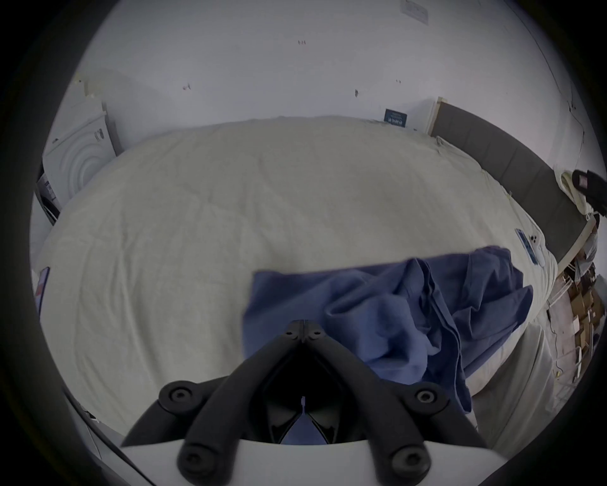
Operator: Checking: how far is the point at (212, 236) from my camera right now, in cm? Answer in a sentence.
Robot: The camera is 22.8 centimeters from the point at (212, 236).
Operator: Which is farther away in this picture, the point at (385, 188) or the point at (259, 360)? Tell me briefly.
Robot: Looks like the point at (385, 188).
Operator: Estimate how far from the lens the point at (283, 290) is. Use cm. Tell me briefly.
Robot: 18.0 centimeters from the camera.
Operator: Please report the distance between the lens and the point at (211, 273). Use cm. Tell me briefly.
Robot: Around 19.2 centimeters.
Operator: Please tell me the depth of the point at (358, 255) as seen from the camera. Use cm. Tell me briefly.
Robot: 22.5 centimeters from the camera.
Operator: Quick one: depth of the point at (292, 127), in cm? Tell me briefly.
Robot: About 60.9 centimeters from the camera.
